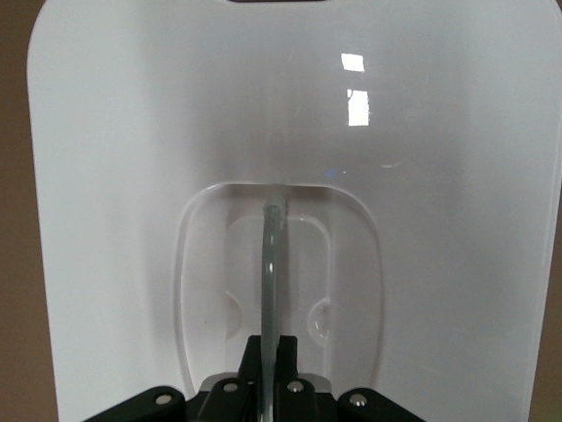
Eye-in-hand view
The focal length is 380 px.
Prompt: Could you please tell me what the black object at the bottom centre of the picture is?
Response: A robot gripper

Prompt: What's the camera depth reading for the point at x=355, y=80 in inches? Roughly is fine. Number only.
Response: 7

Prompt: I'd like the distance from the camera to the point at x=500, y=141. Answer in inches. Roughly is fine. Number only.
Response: 7

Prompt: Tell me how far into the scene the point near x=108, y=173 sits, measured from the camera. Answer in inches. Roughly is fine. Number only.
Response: 8

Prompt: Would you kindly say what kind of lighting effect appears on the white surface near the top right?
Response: Bright, glossy reflections

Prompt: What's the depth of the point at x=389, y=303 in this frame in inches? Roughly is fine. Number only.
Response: 8

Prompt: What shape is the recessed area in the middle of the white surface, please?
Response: A rounded oblong

